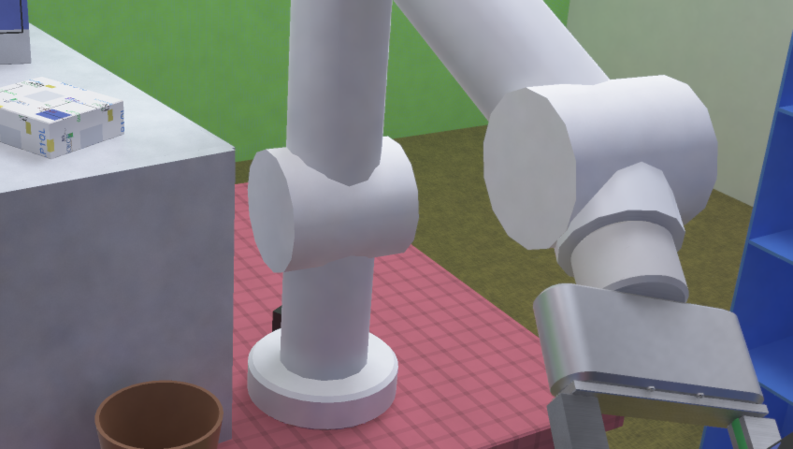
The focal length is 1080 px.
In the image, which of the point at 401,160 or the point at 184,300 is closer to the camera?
the point at 184,300

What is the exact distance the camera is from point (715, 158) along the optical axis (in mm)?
696

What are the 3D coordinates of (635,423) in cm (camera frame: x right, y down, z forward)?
(54.2, 45.1, 245.9)

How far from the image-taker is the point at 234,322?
3.619ft

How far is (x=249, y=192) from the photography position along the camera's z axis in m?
0.938

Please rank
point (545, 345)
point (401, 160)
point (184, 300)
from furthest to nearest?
point (401, 160) → point (184, 300) → point (545, 345)

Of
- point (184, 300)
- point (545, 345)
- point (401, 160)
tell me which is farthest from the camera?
point (401, 160)

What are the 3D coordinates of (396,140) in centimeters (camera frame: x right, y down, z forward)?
(0.2, -31.5, 408.8)

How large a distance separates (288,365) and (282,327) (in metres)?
0.034

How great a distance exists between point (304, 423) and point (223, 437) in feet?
0.231

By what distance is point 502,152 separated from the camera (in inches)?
28.04

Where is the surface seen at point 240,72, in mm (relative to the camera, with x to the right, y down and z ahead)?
(-523, -511, 3645)

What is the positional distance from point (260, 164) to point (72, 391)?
0.780 feet

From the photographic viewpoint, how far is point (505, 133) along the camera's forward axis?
0.706m

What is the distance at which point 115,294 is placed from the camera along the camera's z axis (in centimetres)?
79.6

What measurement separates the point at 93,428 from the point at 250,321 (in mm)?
297

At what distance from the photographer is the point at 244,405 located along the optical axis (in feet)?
3.177

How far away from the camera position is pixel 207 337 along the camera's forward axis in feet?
2.835

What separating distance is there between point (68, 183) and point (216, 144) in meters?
0.126

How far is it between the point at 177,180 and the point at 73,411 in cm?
19.1

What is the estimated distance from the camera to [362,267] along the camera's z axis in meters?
0.921

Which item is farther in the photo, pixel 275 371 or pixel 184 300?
pixel 275 371
